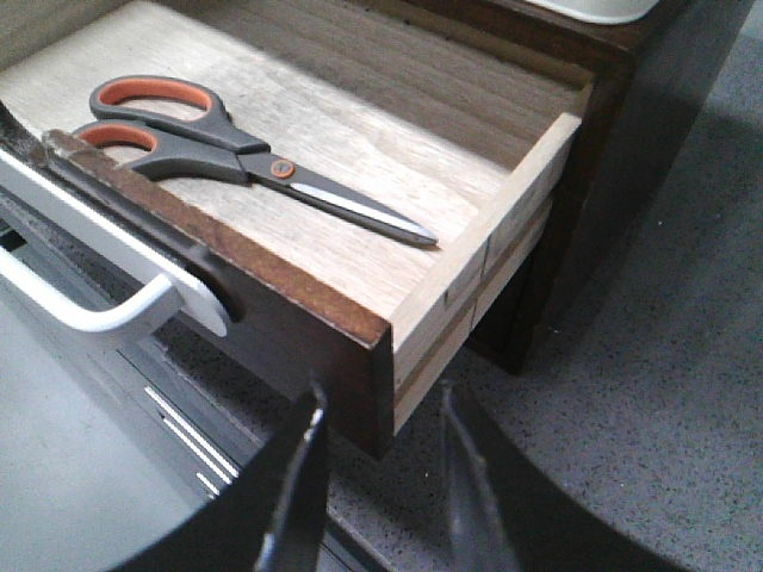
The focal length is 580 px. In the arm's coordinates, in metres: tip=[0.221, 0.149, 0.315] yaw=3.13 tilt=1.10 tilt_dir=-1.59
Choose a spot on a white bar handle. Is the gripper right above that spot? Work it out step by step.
White bar handle: at (91, 319)
Spot straight below the gripper: (391, 558)
Offset right in the picture ≈ -0.089 m
Offset up in the picture ≈ 0.057 m
Picture right, in the arm's axes = (cos(yaw), sin(yaw)) = (cos(3.13), sin(3.13)) = (-1.000, 0.012)
Picture up, in the arm's axes = (-sin(yaw), cos(yaw)) = (-0.012, -1.000)
Move = offset right * picture right + offset up * picture up = -0.089 * (-1.000, 0.012) + 0.057 * (-0.012, -1.000) = (0.088, -0.058) m
Target = tip + move = (0.221, 0.149) + (0.088, -0.058) = (0.309, 0.091) m
Length of the move = sqrt(0.088^2 + (-0.058)^2) = 0.105 m
Lined up (within 0.02 m)? 0.105 >= 0.02, so no
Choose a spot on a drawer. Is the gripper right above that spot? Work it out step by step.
Drawer: at (299, 299)
Spot straight below the gripper: (391, 558)
Offset right in the picture ≈ -0.023 m
Offset up in the picture ≈ 0.044 m
Picture right, in the arm's axes = (cos(yaw), sin(yaw)) = (cos(3.13), sin(3.13)) = (-1.000, 0.012)
Picture up, in the arm's axes = (-sin(yaw), cos(yaw)) = (-0.012, -1.000)
Move = offset right * picture right + offset up * picture up = -0.023 * (-1.000, 0.012) + 0.044 * (-0.012, -1.000) = (0.022, -0.044) m
Target = tip + move = (0.221, 0.149) + (0.022, -0.044) = (0.243, 0.105) m
Length of the move = sqrt(0.022^2 + (-0.044)^2) = 0.049 m
Lined up (within 0.02 m)? 0.049 >= 0.02, so no
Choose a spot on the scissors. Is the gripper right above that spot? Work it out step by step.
Scissors: at (240, 148)
Spot straight below the gripper: (391, 558)
Offset right in the picture ≈ -0.065 m
Offset up in the picture ≈ 0.176 m
Picture right, in the arm's axes = (cos(yaw), sin(yaw)) = (cos(3.13), sin(3.13)) = (-1.000, 0.012)
Picture up, in the arm's axes = (-sin(yaw), cos(yaw)) = (-0.012, -1.000)
Move = offset right * picture right + offset up * picture up = -0.065 * (-1.000, 0.012) + 0.176 * (-0.012, -1.000) = (0.063, -0.177) m
Target = tip + move = (0.221, 0.149) + (0.063, -0.177) = (0.284, -0.028) m
Length of the move = sqrt(0.063^2 + (-0.177)^2) = 0.188 m
Lined up (within 0.02 m)? 0.188 >= 0.02, so no
